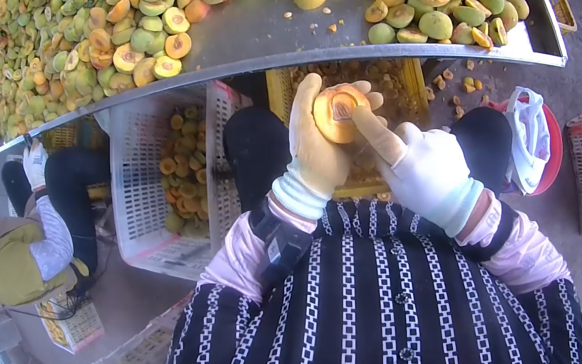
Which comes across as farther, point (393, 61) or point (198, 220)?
point (198, 220)

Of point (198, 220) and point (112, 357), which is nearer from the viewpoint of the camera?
point (112, 357)

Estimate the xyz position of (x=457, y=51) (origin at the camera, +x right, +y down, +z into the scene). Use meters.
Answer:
(0.275, -0.217, 0.359)

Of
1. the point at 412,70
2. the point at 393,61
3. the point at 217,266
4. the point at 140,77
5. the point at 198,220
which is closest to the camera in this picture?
the point at 217,266

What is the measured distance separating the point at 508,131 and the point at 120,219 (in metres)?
1.011

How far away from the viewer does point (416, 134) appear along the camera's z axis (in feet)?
0.808

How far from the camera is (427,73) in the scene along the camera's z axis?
24.44 inches

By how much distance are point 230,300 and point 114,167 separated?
663 mm

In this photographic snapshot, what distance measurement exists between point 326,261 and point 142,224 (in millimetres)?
791

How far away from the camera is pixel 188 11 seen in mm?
488

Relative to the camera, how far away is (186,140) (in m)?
0.909

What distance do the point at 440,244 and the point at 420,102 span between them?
401mm

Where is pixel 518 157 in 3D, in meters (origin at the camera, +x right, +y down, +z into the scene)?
(0.503, -0.049, 0.455)

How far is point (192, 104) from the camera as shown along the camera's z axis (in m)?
0.917

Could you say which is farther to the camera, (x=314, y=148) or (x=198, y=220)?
(x=198, y=220)

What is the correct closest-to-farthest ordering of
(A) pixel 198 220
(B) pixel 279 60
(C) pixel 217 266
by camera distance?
(C) pixel 217 266
(B) pixel 279 60
(A) pixel 198 220

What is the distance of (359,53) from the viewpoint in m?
0.395

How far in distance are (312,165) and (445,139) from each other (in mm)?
140

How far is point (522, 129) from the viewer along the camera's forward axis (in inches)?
17.73

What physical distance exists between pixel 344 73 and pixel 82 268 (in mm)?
1101

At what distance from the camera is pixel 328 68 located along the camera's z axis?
806 mm

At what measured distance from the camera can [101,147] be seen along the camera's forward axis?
941 millimetres

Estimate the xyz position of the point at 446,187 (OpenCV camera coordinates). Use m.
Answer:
(0.145, 0.006, 0.229)
